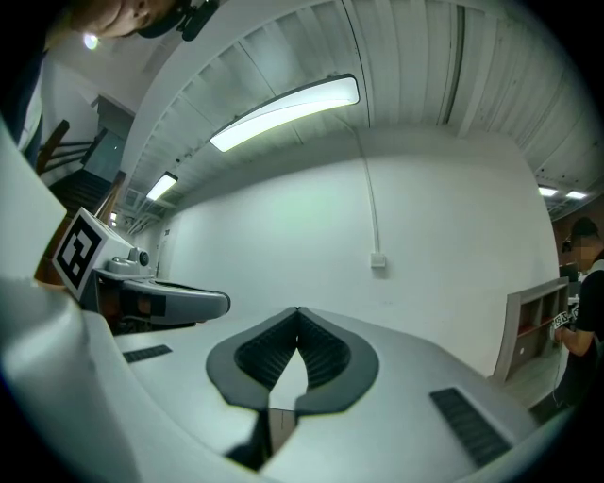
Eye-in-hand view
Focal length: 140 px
distance from camera to pixel (191, 145) = 130.1 centimetres.
front-most of pixel (259, 240), pixel (367, 252) = Pixel (367, 252).
farther item, pixel (260, 275) vs pixel (362, 308) = Pixel (260, 275).
deeper of pixel (233, 274) and pixel (337, 233) = Pixel (233, 274).
